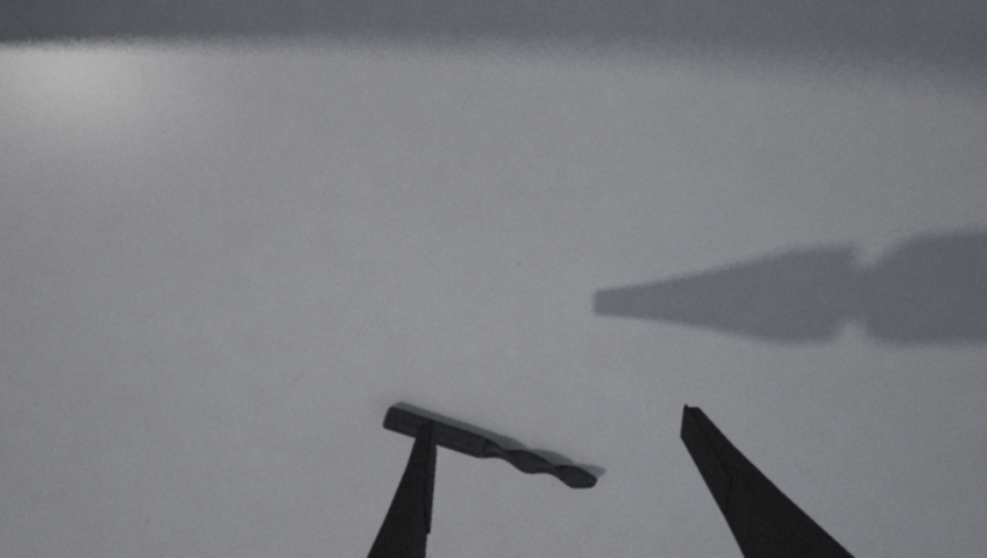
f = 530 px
The range from the camera to the drill bit is 24.3 centimetres.
The spot at x=644, y=484 has a depth from the camera of 26.5 centimetres.
The end-effector-frame vertical offset from the gripper line to the drill bit comes out to 7.2 centimetres down.
